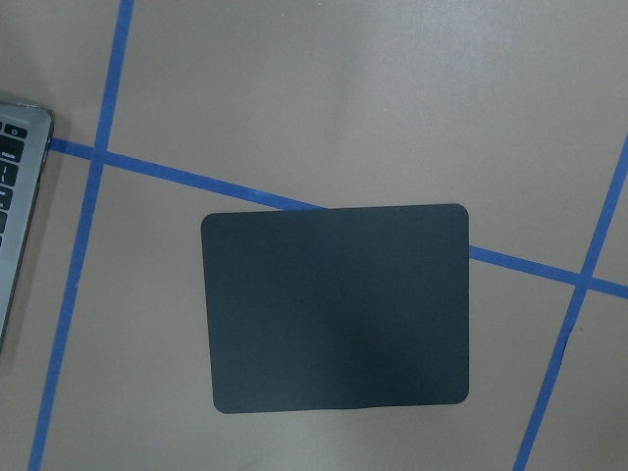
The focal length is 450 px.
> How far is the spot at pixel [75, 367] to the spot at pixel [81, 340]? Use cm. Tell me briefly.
Looks like 2.4 centimeters.
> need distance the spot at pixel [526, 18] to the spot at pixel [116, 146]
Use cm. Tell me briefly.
32.4 centimeters or so.
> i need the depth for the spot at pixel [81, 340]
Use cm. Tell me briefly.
I'd estimate 36.6 centimeters.
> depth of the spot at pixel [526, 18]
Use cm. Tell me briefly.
Estimated at 33.7 centimeters.
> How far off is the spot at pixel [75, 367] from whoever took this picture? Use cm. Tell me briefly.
The spot at pixel [75, 367] sits about 36.8 centimeters away.
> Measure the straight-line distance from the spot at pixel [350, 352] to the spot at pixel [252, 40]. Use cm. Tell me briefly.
That's roughly 25.4 centimeters.
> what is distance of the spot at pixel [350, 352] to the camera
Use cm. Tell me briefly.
About 36.8 centimeters.
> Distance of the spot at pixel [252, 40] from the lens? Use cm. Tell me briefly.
Close to 33.7 centimeters.
